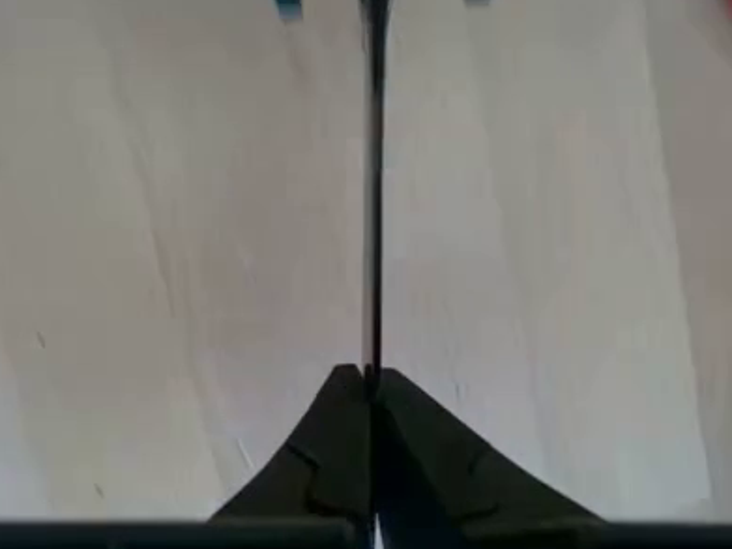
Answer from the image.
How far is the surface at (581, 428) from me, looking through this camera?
About 0.181 m.
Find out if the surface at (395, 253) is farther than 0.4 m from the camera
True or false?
False.
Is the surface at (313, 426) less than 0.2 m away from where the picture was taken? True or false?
True.
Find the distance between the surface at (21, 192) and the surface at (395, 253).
About 0.101 m.
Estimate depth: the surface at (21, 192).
About 0.153 m.
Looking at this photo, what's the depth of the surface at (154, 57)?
About 0.153 m.
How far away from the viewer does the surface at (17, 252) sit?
About 0.155 m.
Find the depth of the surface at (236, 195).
About 0.161 m.
